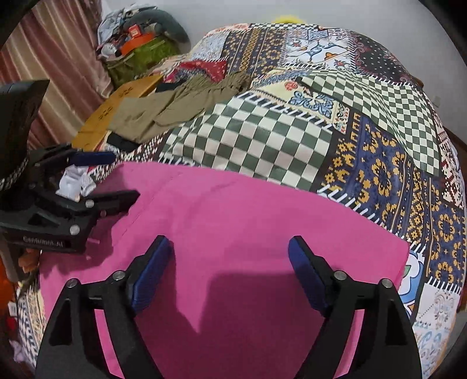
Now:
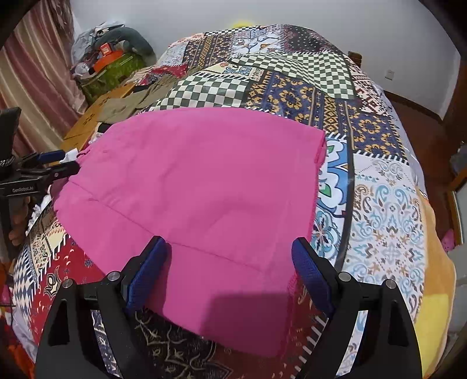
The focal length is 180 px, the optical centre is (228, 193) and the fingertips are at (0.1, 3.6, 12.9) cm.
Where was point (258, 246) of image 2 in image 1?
out of view
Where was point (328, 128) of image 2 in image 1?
[412, 233]
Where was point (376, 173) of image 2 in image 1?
[432, 317]
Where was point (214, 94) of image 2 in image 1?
[277, 149]
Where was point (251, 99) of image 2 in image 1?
[333, 171]
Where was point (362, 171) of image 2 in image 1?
[422, 316]
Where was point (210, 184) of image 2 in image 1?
out of view
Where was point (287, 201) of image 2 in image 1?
out of view
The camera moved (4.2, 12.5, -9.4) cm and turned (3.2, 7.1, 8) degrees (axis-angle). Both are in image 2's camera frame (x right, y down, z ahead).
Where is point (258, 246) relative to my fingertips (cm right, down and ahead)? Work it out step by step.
In image 1: out of view, so can't triangulate
Estimated depth ≈ 10.9 cm
Right of the camera = (x - centre x) * depth / focal length = (258 - 228) * 10.9 / 180 = 1.8 cm
Down from the camera = (y - centre y) * depth / focal length = (246 - 193) * 10.9 / 180 = 3.2 cm
From the fingertips = (right, down, depth) - fingertips = (1.8, 3.2, 10.9) - (0.1, 3.6, 12.9) = (1.7, -0.4, -2.0) cm
Is that point where the fingertips would close? yes
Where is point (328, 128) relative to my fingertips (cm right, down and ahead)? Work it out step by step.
In image 1: (412, 233)
Lens distortion: too large to triangulate
Estimated depth ≈ 23.5 cm
Right of the camera ≈ 15.5 cm
Down from the camera ≈ -10.2 cm
From the fingertips = (right, down, depth) - fingertips = (15.5, -10.2, 23.5) - (0.1, 3.6, 12.9) = (15.4, -13.8, 10.6) cm
Is that point where the fingertips would close? no
